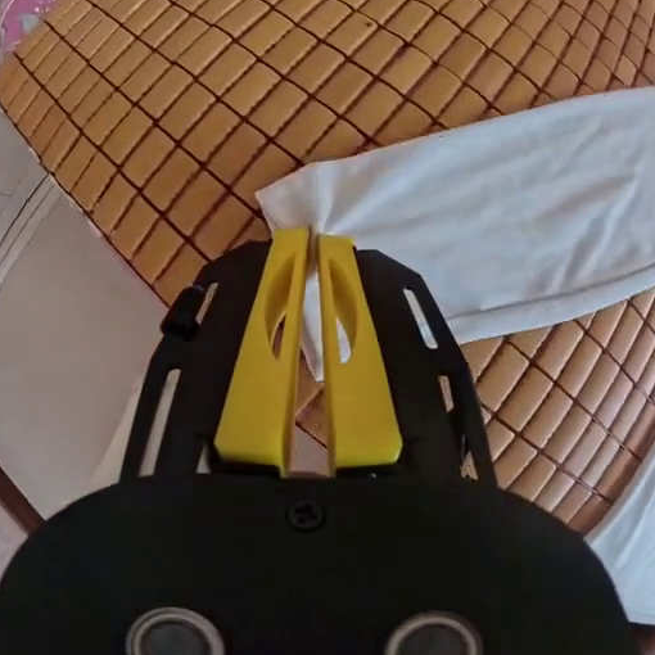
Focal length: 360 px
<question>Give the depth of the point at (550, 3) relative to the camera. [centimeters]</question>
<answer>20.0 centimeters</answer>
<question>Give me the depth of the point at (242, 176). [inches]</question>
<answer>8.5 inches</answer>
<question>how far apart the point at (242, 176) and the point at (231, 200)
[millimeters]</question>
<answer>18 millimeters</answer>
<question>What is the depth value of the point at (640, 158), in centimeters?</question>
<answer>20.4 centimeters</answer>
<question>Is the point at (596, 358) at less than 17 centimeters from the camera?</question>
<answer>no</answer>
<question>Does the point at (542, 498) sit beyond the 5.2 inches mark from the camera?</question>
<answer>yes</answer>
